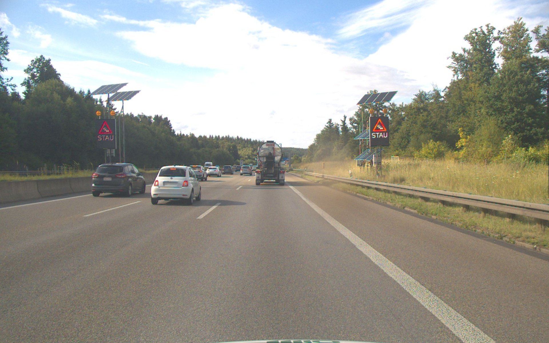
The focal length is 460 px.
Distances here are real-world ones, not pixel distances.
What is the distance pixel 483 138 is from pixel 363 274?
52674 millimetres

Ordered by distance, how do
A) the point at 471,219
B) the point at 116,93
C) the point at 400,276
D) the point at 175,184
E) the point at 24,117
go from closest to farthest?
the point at 400,276
the point at 471,219
the point at 175,184
the point at 116,93
the point at 24,117

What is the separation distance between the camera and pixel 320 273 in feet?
21.8

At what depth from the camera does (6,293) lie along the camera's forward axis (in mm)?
5524

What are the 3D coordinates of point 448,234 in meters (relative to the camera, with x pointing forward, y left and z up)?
(10.78, -3.96, -1.46)

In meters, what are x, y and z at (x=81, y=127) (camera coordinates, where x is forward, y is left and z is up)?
(75.82, 32.35, 6.54)

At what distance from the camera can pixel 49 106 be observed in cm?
7046

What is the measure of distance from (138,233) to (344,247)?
15.8 ft

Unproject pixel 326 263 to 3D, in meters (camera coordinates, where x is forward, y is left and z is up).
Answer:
(7.38, -0.77, -1.45)

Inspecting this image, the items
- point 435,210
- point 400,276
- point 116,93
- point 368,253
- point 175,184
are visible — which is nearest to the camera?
point 400,276

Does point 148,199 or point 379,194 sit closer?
point 148,199

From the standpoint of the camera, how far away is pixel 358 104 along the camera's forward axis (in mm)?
34368

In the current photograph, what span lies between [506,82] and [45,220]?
213ft

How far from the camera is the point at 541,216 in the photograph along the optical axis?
390 inches

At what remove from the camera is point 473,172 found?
23.4 m

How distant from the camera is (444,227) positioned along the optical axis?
1200 cm

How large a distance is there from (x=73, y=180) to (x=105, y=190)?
5131mm

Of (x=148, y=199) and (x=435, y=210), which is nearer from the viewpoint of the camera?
(x=435, y=210)

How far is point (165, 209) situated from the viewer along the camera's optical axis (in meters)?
17.0

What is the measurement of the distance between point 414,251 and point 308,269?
8.44 ft

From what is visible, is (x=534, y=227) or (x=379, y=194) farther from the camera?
(x=379, y=194)

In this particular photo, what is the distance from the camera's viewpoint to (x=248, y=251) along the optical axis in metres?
8.40

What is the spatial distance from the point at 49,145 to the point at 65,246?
2733 inches
